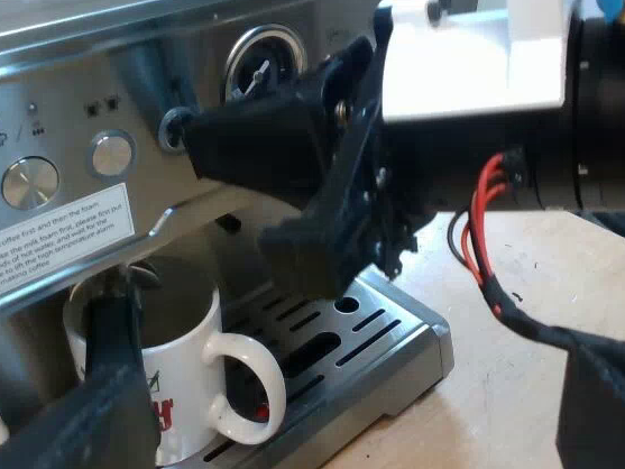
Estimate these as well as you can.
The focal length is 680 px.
**quick check: the spot at pixel [66, 134] or the spot at pixel [61, 439] closer to cam? Answer in JSON.**
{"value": "spot at pixel [61, 439]"}

**Which object has the greater depth, the spot at pixel [586, 465] or the spot at pixel [346, 358]? Answer in JSON.**
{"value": "spot at pixel [346, 358]"}

**How much distance lies between the spot at pixel [233, 287] and the spot at pixel [66, 134], point to point in centimeters? Answer in JSON.**
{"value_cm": 27.4}

**what depth is the spot at pixel [609, 444] at
Give it in centimeters. Answer in JSON.**
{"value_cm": 10.0}

**Looking at this photo, what's the depth of the spot at pixel [119, 111] in centimeters? Answer in JSON.**
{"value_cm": 24.5}

**I need the actual distance from the spot at pixel [61, 439] to the spot at pixel [119, 111], not the on-screen one. Give it in centimeters. Answer in JSON.**
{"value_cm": 17.4}

**What's the depth to the spot at pixel [233, 287] in centimeters? Answer in JSON.**
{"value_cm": 49.7}

